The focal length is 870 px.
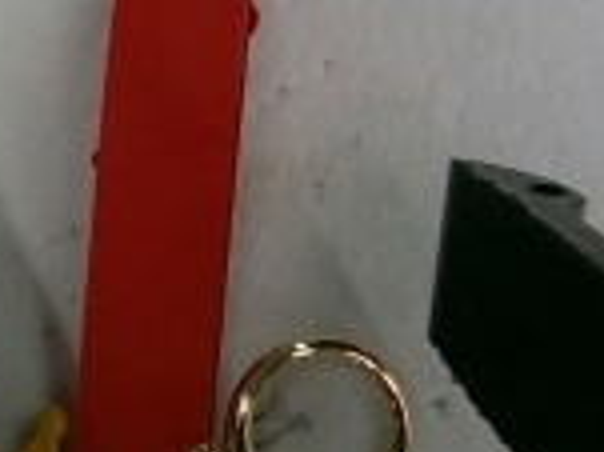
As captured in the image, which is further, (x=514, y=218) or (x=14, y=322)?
(x=14, y=322)

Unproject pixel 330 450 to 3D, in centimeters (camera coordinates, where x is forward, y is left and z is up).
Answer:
(11.4, -0.3, -2.8)

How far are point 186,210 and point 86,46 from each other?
0.030 m

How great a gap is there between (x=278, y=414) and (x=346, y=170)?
3.3 cm

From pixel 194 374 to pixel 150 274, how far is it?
13 mm

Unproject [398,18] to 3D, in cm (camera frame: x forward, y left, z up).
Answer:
(12.5, -1.2, 2.9)

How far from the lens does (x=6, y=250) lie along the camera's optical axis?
110 mm

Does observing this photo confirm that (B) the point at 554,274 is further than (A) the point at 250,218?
No

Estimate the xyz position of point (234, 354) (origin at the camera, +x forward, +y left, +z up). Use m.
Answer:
(0.114, 0.009, -0.016)

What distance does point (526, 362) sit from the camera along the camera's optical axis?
86mm

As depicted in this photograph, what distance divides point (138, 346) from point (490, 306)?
0.039 m

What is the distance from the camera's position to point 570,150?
0.126 m

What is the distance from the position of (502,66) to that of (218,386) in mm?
59

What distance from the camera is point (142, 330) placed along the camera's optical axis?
0.103 metres

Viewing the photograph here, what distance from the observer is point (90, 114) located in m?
0.116

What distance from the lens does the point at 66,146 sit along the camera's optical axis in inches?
4.50

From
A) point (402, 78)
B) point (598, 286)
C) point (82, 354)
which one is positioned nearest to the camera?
point (598, 286)

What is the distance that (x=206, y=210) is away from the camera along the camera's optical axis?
4.15 inches

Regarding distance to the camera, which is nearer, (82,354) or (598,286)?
(598,286)

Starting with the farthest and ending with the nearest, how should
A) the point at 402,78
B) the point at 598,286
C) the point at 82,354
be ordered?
the point at 402,78 → the point at 82,354 → the point at 598,286

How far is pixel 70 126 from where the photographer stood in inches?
4.52

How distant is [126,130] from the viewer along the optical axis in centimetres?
10.5
